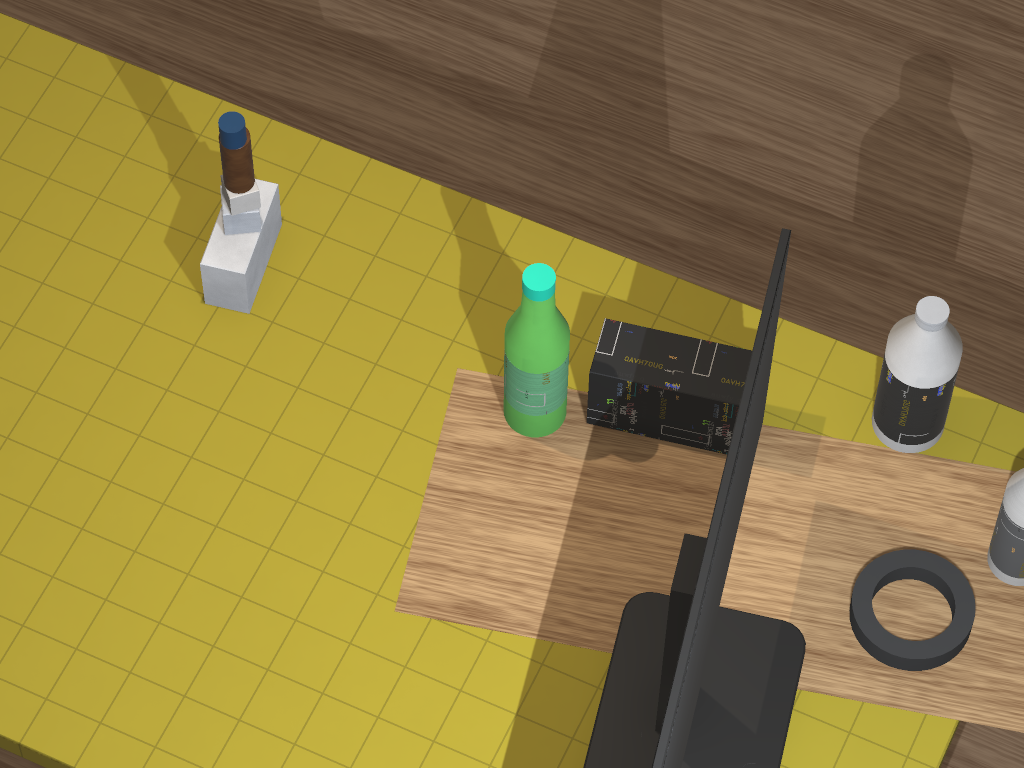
Operator: Say the depth of the cap at pixel (232, 130).
Robot: Roughly 2.96 m from the viewpoint.
Operator: Tell me the distance from the camera to point (910, 575).
Robot: 2.98 m, roughly.
Operator: What's the distance from my viewpoint to the box at pixel (666, 386)?
Robot: Somewhere near 2.98 m.
Operator: Camera distance of the bottle at pixel (917, 378)?
Robot: Somewhere near 2.95 m.
Operator: What's farther from the viewpoint: point (884, 273) or point (542, 323)?
Robot: The more distant is point (884, 273).
Operator: Roughly how far is the cap at pixel (232, 130) from the bottle at pixel (917, 378) in the actual scene?
Robot: approx 0.66 m
Operator: How far is point (642, 595) from me, looking through this camera?
Robot: It's about 2.97 m away.
